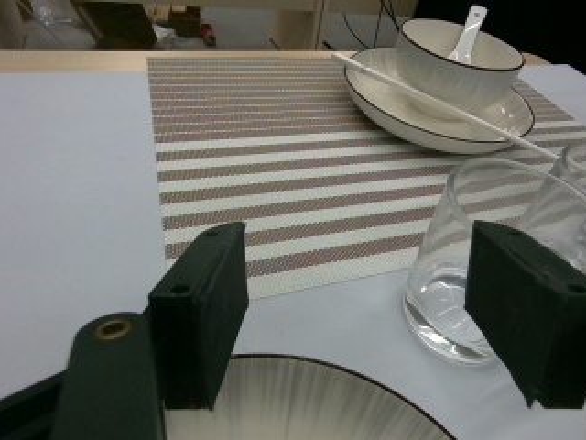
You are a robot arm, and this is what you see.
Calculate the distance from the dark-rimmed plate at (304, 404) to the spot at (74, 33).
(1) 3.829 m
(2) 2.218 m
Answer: (2)
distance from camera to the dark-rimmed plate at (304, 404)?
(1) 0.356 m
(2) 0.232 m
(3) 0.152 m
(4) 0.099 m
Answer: (3)
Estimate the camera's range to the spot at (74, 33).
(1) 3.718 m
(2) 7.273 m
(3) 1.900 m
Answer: (3)
